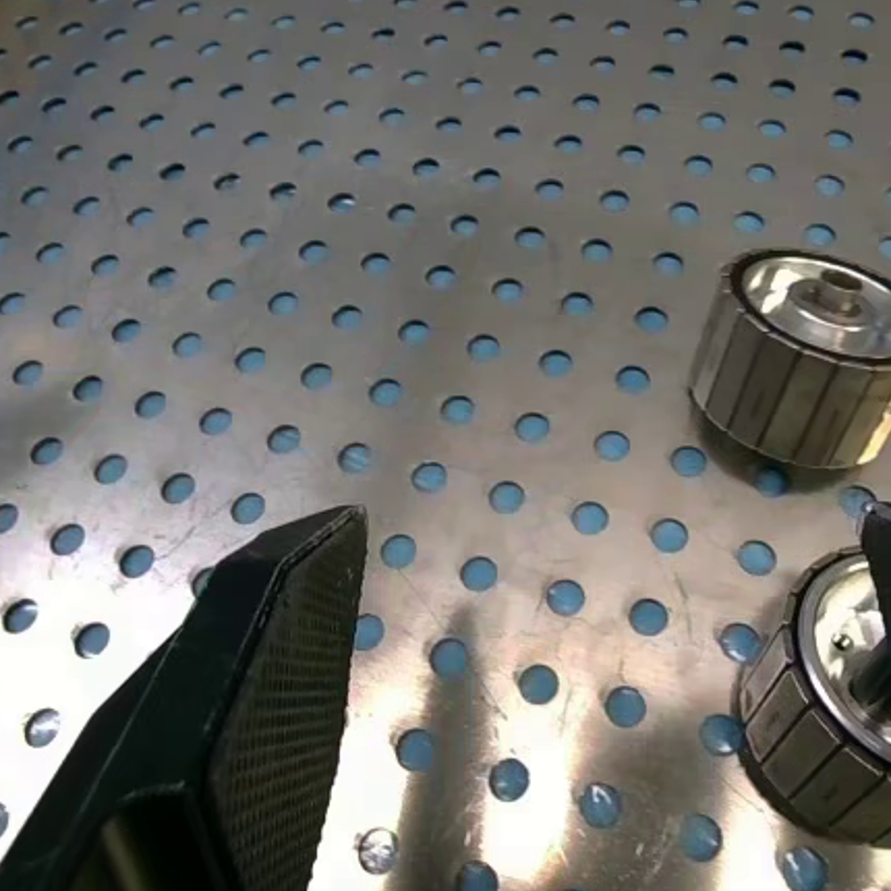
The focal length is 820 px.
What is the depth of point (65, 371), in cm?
18.0
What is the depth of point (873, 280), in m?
0.148
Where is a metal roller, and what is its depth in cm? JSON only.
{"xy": [813, 355], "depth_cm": 13.3}
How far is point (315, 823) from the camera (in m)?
0.079
